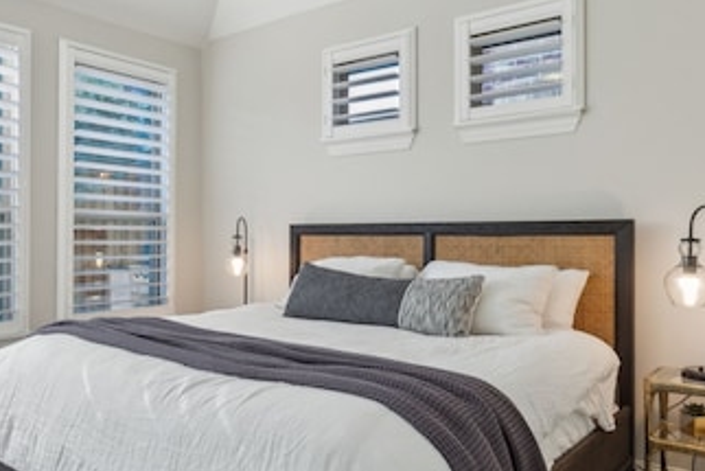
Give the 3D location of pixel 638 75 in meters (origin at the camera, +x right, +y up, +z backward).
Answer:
(1.38, 0.79, -3.44)

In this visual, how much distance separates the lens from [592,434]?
278 cm

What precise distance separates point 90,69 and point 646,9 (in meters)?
3.31

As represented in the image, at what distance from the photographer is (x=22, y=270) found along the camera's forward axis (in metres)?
3.88

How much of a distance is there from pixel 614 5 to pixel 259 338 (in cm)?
242

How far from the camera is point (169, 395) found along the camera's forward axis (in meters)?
2.02

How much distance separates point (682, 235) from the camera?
132 inches

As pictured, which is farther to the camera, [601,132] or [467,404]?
[601,132]

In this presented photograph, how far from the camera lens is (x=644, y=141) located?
11.3 feet

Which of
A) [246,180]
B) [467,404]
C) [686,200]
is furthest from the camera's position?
[246,180]

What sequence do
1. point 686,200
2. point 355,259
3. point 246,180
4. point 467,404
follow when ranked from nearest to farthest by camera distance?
point 467,404 → point 686,200 → point 355,259 → point 246,180

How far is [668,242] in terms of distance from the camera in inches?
133

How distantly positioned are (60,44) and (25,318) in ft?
5.78

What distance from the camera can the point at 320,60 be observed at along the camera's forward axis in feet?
14.9

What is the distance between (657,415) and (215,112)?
3.55m

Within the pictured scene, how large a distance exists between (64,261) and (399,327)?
2.28m

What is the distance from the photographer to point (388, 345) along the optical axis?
2.79 m

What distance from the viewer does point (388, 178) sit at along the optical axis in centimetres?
425

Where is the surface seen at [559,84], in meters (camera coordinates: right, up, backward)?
(1.06, 0.80, -3.64)

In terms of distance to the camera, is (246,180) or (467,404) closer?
(467,404)

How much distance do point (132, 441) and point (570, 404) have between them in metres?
1.57

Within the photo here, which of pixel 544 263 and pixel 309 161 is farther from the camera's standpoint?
pixel 309 161

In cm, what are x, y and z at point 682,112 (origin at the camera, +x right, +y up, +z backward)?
(153, 58, -334)
